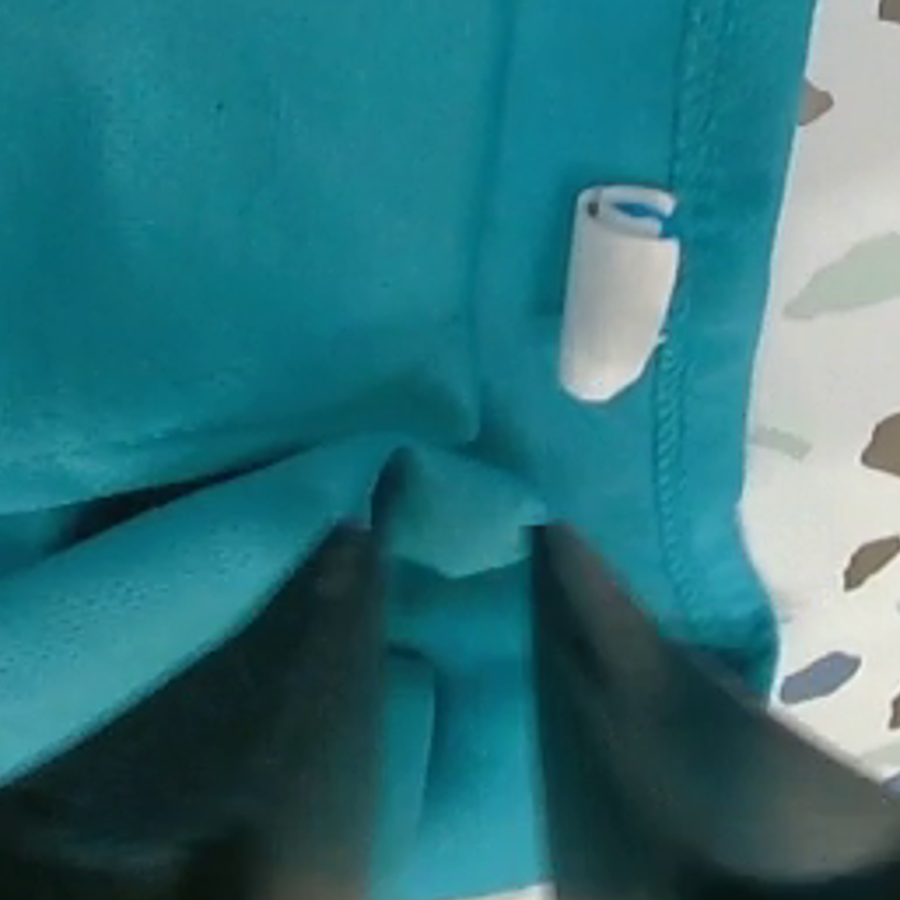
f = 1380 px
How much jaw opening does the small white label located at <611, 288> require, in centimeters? approx. 1.3 cm
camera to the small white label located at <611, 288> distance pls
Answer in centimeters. approx. 16.8 cm
